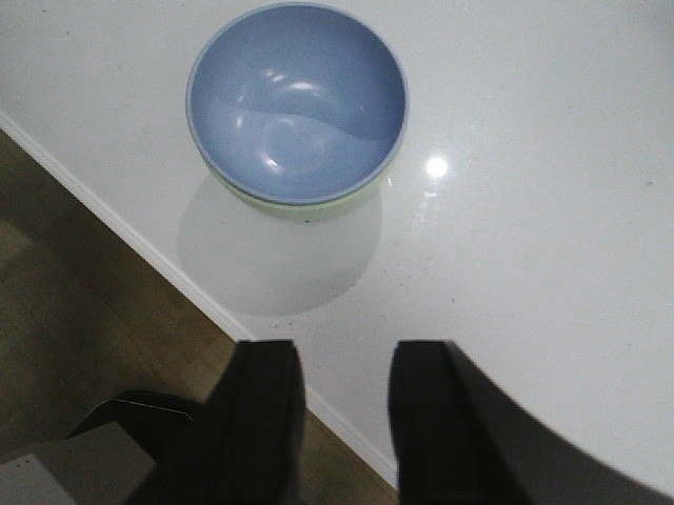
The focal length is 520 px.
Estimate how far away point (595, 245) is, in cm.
35.4
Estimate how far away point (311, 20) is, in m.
0.340
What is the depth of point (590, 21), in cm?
43.7
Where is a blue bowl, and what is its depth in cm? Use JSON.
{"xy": [298, 94], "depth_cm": 37.8}
